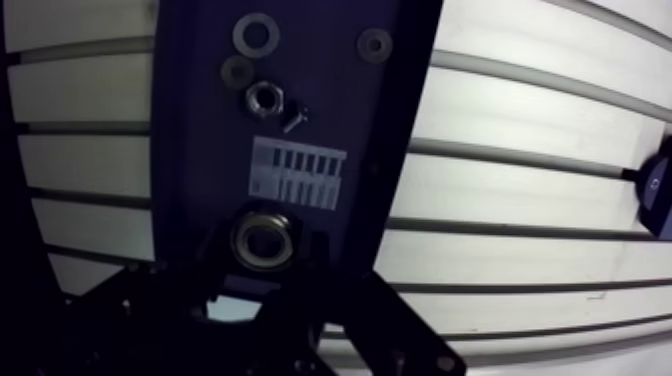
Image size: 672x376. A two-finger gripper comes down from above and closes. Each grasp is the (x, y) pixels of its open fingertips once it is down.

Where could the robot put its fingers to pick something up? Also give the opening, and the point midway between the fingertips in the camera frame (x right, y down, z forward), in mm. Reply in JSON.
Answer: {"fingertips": [[263, 48], [275, 143]], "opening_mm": 50, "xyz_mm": [-32, -51, 187]}

